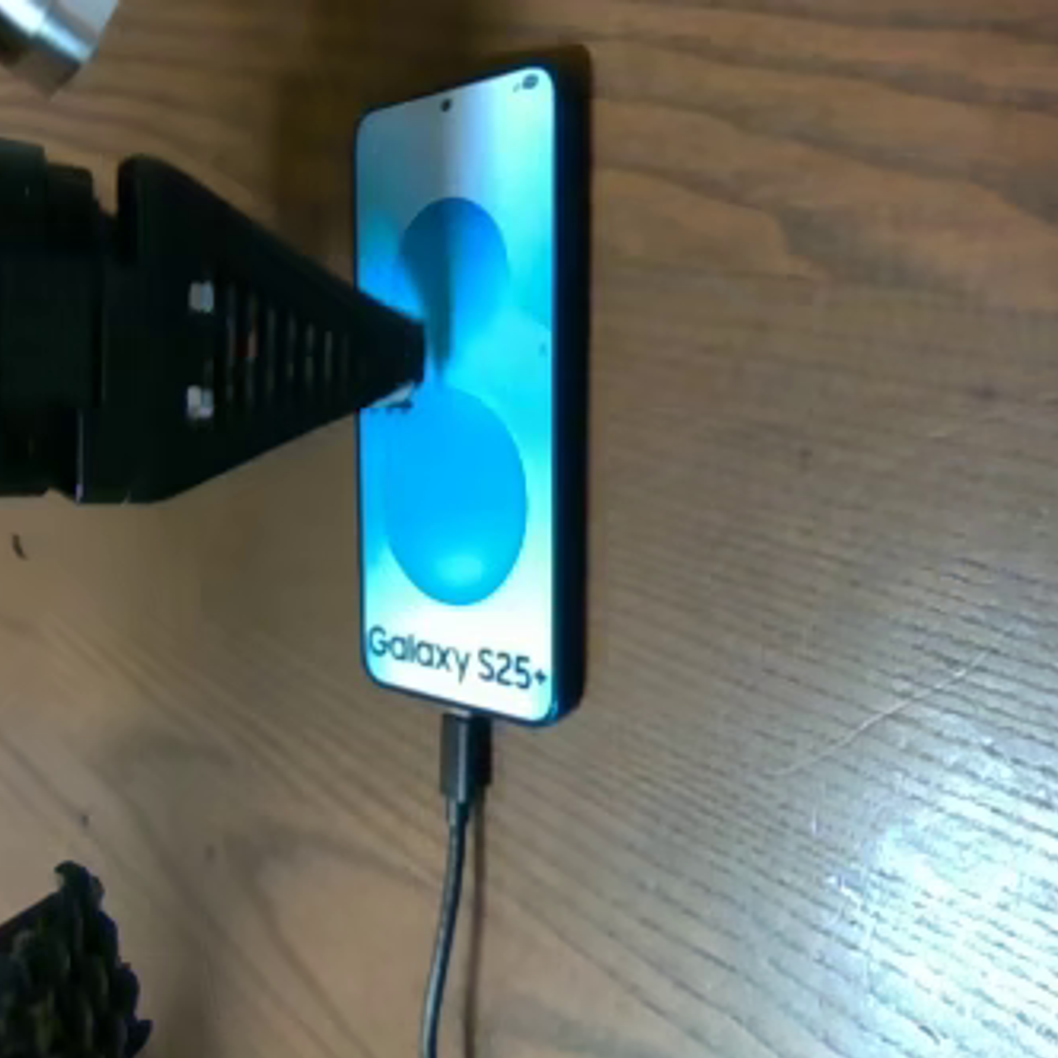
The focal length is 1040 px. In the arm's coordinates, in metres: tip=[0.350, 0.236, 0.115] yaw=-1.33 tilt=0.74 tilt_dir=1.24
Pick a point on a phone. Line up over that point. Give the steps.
Phone: pixel (470, 154)
Where the gripper would land: (1011, 729)
Offset right in the picture ≈ -0.126 m
Offset up in the picture ≈ 0.128 m
Picture right, in the arm's axes = (cos(yaw), sin(yaw)) = (cos(-1.33), sin(-1.33)) = (0.238, -0.971)
Picture up, in the arm's axes = (-sin(yaw), cos(yaw)) = (0.971, 0.238)
Move = offset right × picture right + offset up × picture up = -0.126 × (0.238, -0.971) + 0.128 × (0.971, 0.238) = (0.094, 0.153) m
New position = tip + move = (0.350, 0.236) + (0.094, 0.153) = (0.444, 0.389) m
Length of the move = √(0.094² + 0.153²) = 0.180 m
Lined up before the move (within 0.02 m)? 0.180 ≥ 0.02, so no
